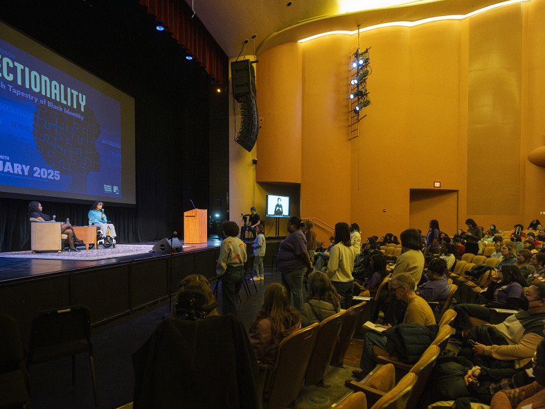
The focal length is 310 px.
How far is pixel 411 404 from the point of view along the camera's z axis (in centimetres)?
170

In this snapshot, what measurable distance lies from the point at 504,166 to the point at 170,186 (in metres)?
12.2

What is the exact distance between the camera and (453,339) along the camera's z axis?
281 cm

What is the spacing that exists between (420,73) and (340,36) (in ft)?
10.7

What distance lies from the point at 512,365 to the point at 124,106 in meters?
9.26

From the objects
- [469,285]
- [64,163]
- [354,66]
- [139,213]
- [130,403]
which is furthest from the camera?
[354,66]

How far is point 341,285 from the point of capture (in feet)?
12.3

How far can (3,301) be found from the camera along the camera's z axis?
107 inches

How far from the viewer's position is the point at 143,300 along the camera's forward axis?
4475 mm

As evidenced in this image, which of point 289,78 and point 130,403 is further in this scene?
point 289,78

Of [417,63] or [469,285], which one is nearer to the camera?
[469,285]

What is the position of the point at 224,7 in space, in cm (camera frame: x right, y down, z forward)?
(-130, -516, 830)

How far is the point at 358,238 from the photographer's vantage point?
6.84 m

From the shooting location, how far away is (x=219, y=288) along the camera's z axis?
6.56 metres

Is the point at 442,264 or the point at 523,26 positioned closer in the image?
the point at 442,264

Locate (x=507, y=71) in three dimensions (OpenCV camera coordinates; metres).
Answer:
(8.43, -4.79, 12.14)

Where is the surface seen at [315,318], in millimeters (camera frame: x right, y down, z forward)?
(342, 938, 2596)

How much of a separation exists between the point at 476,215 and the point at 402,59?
6.38 m

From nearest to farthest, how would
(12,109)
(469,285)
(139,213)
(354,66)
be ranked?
(469,285) < (12,109) < (139,213) < (354,66)

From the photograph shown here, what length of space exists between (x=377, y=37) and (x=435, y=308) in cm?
1131

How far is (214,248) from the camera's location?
22.4 ft

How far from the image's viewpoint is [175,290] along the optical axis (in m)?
5.13

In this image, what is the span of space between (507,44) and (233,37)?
9843 mm
